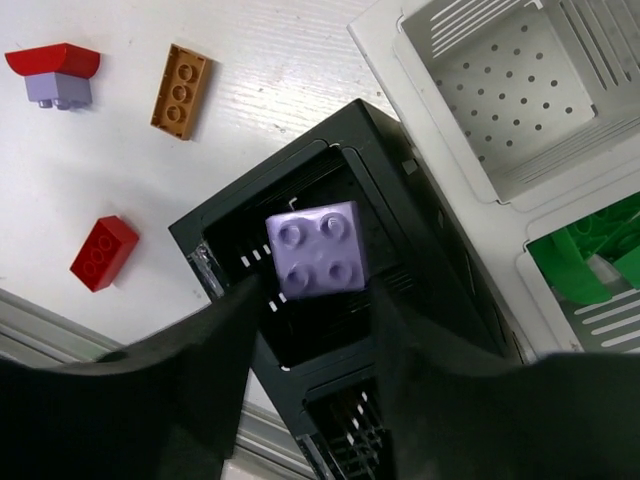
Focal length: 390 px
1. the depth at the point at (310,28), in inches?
10.6
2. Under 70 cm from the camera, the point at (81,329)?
yes
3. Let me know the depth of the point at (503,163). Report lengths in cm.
23.1
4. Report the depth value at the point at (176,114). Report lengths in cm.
30.5
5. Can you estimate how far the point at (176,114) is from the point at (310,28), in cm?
12.2
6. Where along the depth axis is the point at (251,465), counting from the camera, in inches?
14.5
